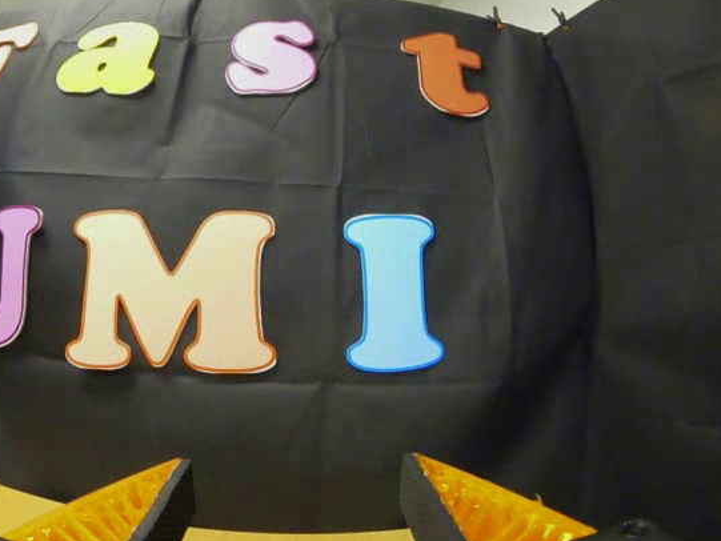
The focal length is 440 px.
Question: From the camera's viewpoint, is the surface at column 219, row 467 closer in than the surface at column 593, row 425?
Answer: Yes

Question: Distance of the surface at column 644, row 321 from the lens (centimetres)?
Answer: 65.5

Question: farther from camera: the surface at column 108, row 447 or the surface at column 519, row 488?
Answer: surface at column 519, row 488

